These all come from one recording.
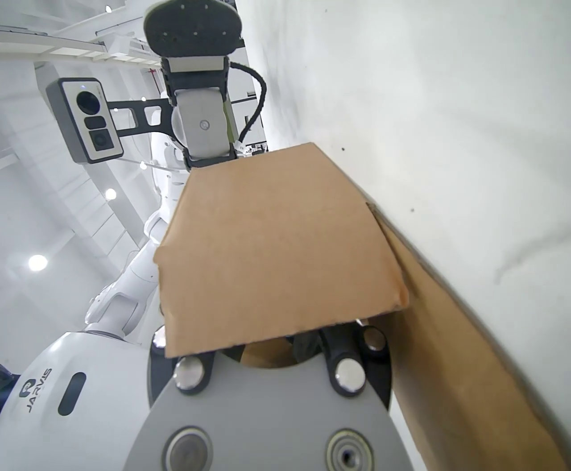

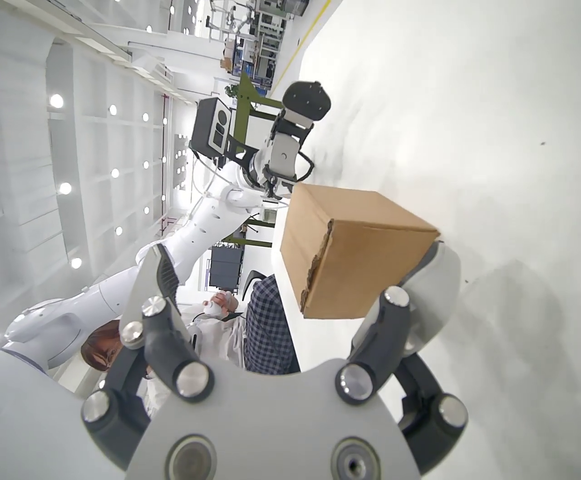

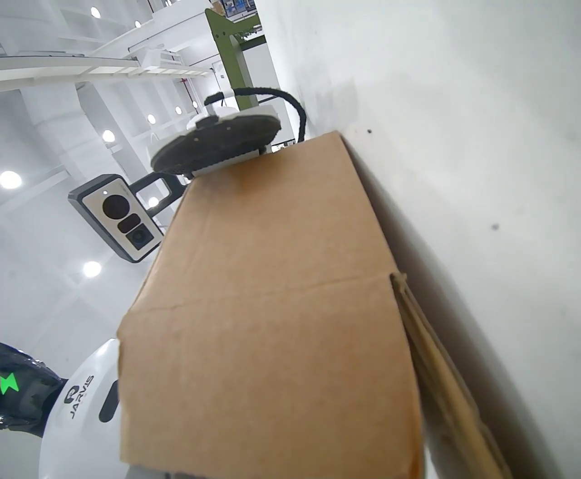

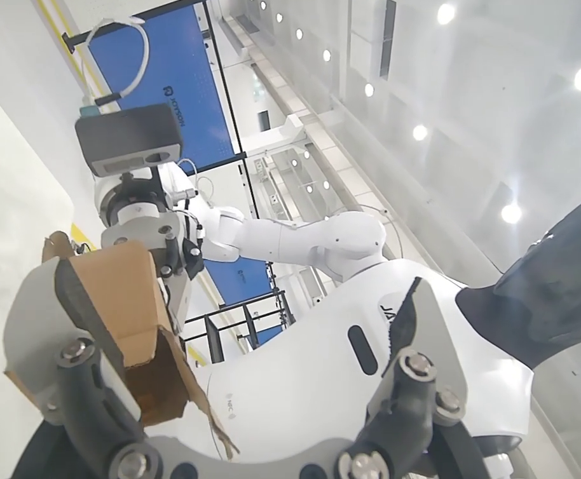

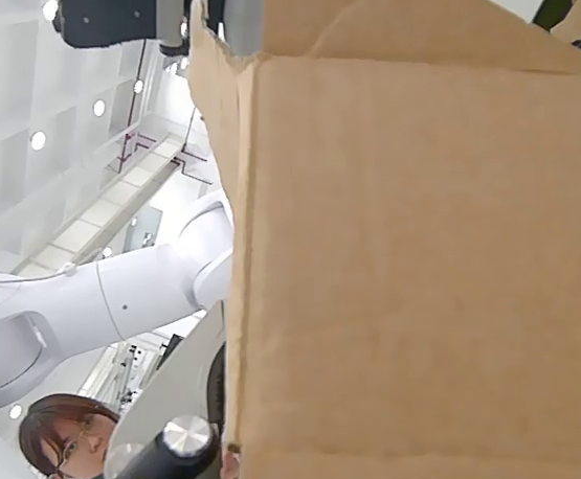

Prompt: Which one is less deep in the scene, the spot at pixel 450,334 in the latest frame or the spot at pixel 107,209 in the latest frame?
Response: The spot at pixel 450,334 in the latest frame.

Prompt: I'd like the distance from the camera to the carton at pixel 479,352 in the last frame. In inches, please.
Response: About 2.5 inches.

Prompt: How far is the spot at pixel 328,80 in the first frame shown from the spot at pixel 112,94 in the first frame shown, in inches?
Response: About 284.1 inches.

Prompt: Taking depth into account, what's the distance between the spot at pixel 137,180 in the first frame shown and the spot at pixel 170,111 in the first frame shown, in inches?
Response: About 248.8 inches.

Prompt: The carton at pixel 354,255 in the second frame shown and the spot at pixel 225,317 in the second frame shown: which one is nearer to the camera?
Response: The carton at pixel 354,255 in the second frame shown.

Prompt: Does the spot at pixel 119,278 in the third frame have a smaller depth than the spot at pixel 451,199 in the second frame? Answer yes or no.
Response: No.

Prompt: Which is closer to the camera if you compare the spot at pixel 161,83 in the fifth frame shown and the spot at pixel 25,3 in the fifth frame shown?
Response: The spot at pixel 25,3 in the fifth frame shown.

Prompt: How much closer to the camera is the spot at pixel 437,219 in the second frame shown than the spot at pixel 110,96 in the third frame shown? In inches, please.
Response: 168.0 inches.

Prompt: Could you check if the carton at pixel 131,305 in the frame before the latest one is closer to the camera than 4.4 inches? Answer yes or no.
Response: No.

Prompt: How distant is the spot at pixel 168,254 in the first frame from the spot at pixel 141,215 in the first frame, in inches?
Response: About 242.5 inches.

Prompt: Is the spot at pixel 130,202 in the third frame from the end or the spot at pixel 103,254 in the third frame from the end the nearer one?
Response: The spot at pixel 130,202 in the third frame from the end.

